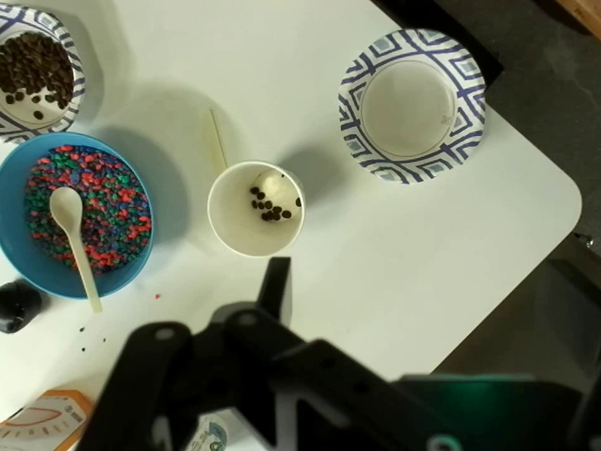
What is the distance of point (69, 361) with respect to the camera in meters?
0.602

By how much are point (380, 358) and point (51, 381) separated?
0.425 metres

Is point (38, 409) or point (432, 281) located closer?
point (432, 281)

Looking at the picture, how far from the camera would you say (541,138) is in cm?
114.8

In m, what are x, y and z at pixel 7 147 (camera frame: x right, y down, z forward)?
(-0.339, -0.090, 0.554)

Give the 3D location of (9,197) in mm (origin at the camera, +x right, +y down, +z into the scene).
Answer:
(-307, -30, 507)

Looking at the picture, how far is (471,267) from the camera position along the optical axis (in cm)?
50.8

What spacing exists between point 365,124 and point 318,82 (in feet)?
0.223

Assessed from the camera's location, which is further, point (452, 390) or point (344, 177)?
point (344, 177)

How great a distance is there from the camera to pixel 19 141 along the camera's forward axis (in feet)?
1.679

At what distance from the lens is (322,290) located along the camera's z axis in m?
0.538

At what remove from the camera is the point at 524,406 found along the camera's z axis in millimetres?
86

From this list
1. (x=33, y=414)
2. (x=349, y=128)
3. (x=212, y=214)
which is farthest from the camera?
(x=33, y=414)

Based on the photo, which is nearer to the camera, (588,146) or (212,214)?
(212,214)

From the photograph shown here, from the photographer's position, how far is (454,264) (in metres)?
0.510

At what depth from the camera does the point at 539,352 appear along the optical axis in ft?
2.121

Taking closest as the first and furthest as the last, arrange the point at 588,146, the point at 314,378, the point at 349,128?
the point at 314,378 → the point at 349,128 → the point at 588,146

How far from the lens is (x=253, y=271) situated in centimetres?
54.4

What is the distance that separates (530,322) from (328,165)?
15.04 inches

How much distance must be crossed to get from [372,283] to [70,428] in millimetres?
396

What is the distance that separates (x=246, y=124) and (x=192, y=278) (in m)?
0.194

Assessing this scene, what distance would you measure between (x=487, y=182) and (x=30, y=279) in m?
0.501

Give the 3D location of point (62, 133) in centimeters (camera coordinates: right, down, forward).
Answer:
(-23.8, -9.2, 47.6)
